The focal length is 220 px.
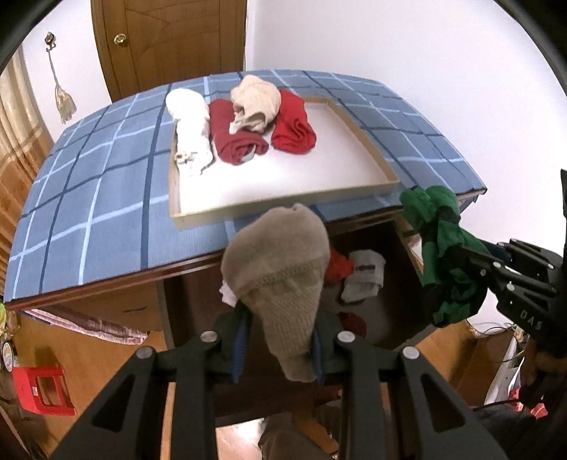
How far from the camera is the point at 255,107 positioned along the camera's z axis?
9.72 inches

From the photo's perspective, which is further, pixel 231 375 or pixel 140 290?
pixel 140 290

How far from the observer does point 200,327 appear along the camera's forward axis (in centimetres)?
31.7

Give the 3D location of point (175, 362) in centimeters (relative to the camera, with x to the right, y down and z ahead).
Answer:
(-3.8, 4.5, 6.5)

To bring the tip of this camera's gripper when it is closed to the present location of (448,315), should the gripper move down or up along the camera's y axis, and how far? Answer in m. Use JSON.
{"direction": "down", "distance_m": 0.024}

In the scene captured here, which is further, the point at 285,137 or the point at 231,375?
the point at 285,137

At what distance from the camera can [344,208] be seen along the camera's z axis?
0.862ft

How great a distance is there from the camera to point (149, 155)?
289 mm

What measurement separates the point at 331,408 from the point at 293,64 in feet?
5.289

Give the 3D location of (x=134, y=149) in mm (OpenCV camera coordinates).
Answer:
(-252, -164, 296)

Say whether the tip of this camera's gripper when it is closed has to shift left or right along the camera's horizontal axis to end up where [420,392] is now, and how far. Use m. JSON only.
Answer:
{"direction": "right", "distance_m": 0.044}

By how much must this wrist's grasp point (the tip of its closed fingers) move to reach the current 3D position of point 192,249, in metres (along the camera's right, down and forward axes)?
(-0.091, -0.026, 0.090)

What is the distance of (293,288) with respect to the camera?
0.085 metres

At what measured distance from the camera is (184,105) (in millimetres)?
248

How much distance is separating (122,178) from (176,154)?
104 mm

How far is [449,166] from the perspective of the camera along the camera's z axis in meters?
0.368

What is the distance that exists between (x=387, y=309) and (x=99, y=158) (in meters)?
0.619

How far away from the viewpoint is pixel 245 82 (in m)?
0.292

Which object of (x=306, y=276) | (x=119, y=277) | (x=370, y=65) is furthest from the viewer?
(x=370, y=65)

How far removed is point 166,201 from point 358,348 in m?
0.265

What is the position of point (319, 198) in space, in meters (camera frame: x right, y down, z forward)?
(0.050, -0.052, 0.251)

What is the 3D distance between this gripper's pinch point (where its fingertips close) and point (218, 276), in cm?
25.4

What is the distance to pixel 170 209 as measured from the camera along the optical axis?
0.212 meters

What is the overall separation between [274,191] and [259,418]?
28.8 centimetres

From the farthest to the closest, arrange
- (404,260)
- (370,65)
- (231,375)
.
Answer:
(370,65) → (404,260) → (231,375)

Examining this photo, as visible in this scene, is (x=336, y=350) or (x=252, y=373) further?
(x=252, y=373)

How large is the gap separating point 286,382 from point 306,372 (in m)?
0.262
